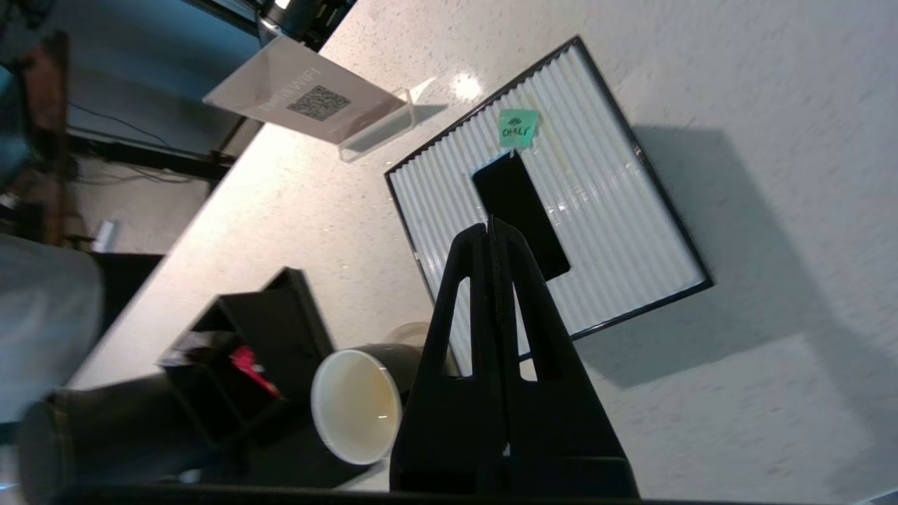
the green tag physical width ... 2 cm
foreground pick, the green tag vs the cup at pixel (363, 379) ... the green tag
